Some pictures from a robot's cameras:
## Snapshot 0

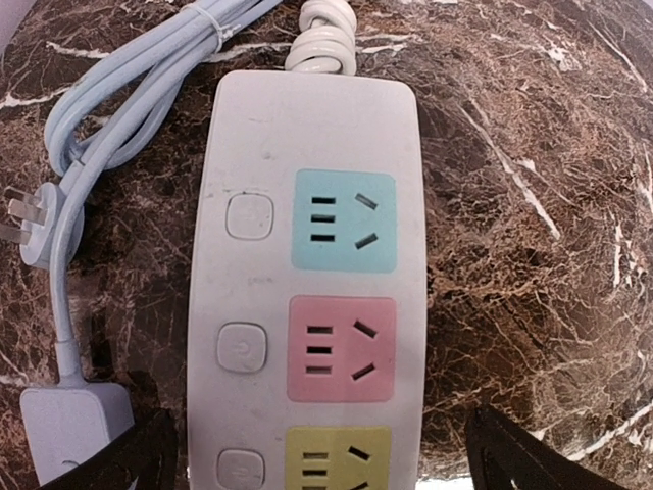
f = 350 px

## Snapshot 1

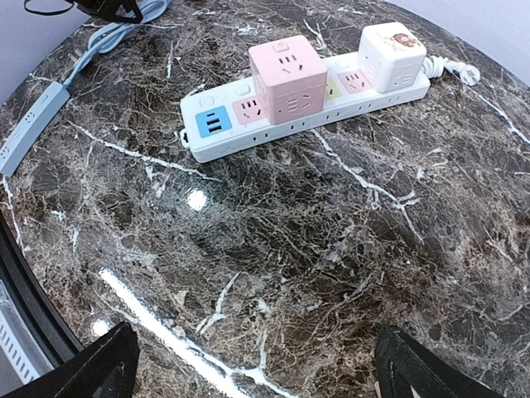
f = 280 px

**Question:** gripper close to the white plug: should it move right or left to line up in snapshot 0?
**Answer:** left

